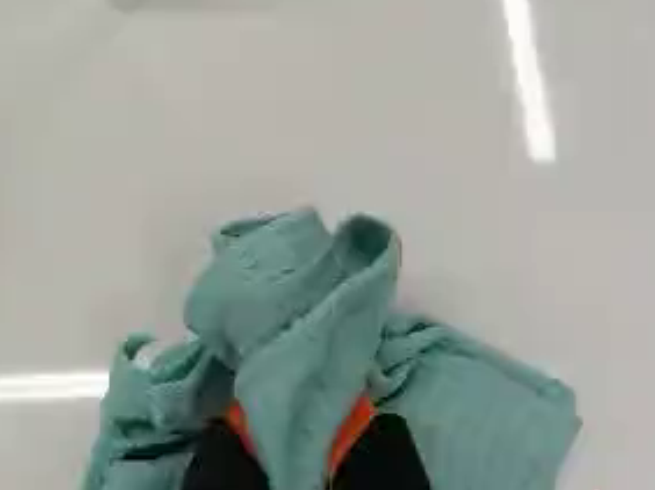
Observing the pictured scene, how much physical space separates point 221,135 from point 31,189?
0.086 meters

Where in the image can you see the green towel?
(463, 421)

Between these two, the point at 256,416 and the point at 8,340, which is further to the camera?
the point at 8,340

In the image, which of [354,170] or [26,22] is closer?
[354,170]

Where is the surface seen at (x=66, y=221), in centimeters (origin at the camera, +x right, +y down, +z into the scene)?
(-11.2, -1.0, 23.3)

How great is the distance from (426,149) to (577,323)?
0.097m

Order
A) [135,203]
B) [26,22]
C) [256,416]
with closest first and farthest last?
[256,416]
[135,203]
[26,22]

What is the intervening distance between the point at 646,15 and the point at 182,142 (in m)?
0.229

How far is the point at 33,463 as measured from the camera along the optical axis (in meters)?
0.196

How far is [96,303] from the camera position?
22.1cm

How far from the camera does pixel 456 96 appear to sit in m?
0.264

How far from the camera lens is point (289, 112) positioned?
0.257m

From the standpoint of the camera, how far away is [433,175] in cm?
24.9

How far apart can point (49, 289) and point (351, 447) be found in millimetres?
157

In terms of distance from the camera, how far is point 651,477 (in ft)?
0.675

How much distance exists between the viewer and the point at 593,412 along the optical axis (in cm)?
21.4

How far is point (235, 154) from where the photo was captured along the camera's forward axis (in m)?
0.249

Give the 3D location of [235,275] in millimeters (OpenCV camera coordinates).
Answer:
(-24, 8, 141)
